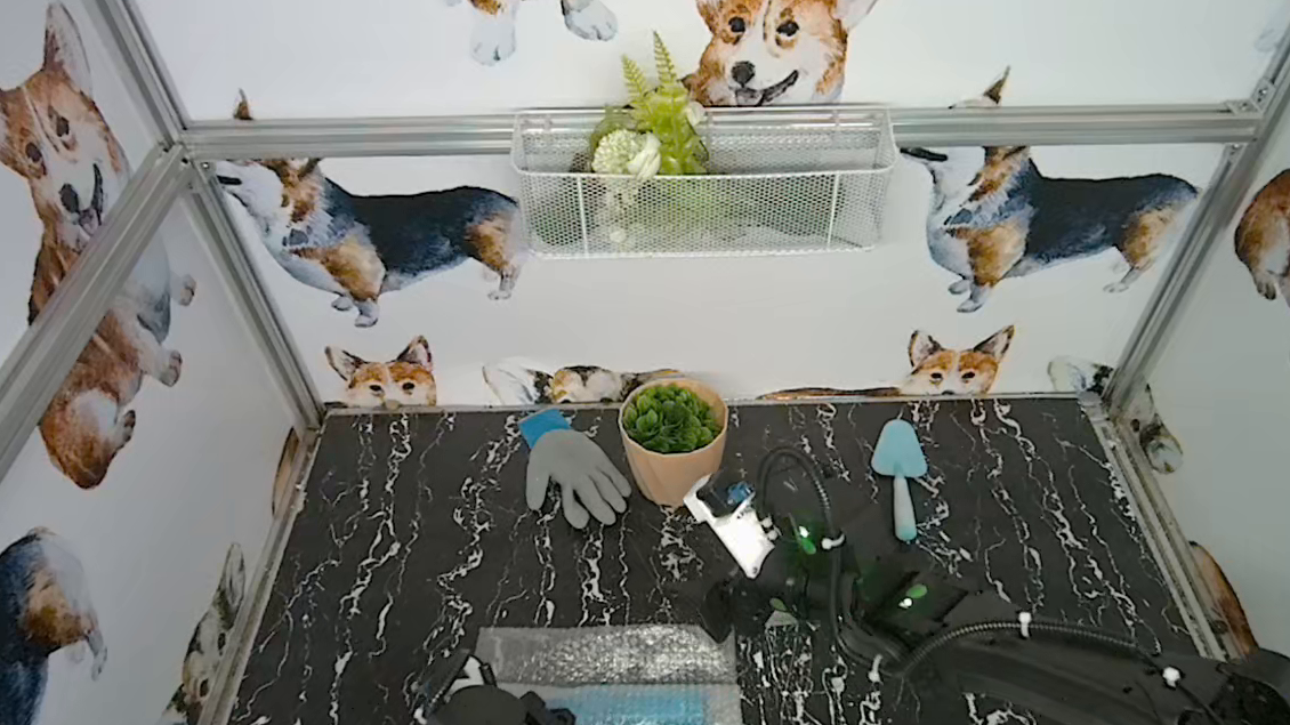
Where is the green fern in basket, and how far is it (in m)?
(655, 129), 0.837 m
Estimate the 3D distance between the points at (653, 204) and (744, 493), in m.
0.351
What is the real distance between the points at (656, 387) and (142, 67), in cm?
64.1
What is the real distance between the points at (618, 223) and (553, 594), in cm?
44.4
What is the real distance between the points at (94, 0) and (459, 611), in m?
0.711
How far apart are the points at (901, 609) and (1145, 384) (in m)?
0.807
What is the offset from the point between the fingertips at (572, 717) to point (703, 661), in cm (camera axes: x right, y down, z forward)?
13.0, -2.4, 14.1
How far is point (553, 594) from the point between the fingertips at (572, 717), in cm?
24.6
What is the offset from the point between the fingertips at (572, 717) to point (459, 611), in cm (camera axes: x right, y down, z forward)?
-16.2, -7.0, 20.4
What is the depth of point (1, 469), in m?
0.653
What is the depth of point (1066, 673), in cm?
54.0
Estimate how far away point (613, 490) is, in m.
1.114
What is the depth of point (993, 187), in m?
1.041
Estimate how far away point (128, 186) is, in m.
0.868
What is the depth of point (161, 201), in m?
0.899
